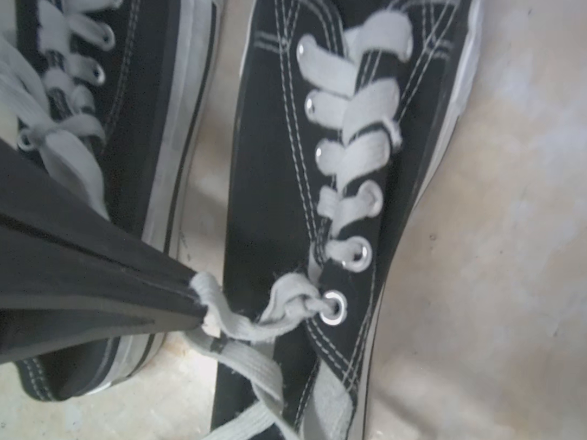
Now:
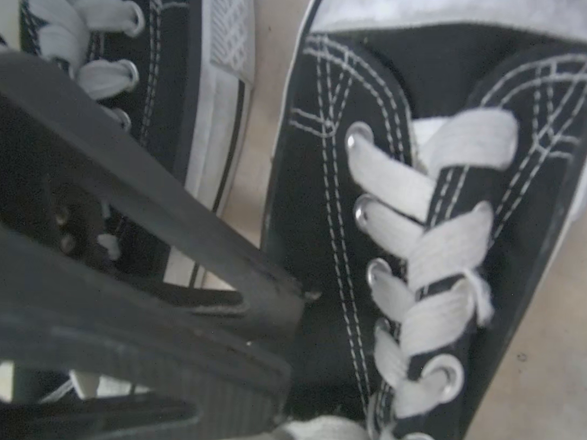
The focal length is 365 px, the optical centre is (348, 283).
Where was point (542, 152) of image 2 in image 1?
[429, 54]
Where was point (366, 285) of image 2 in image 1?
[315, 163]
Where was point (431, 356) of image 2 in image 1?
[358, 189]
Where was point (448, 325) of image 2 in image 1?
[369, 167]
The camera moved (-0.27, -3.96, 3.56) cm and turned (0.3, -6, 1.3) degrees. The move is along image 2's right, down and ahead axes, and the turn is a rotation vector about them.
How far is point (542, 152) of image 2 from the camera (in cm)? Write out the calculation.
In image 1: (429, 54)
Lens distortion: small, but non-square pixels can throw off triangulation
Depth ≈ 7.3 cm
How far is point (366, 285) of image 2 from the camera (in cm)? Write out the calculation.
In image 1: (315, 163)
Lens distortion: small, but non-square pixels can throw off triangulation
Depth ≈ 9.4 cm
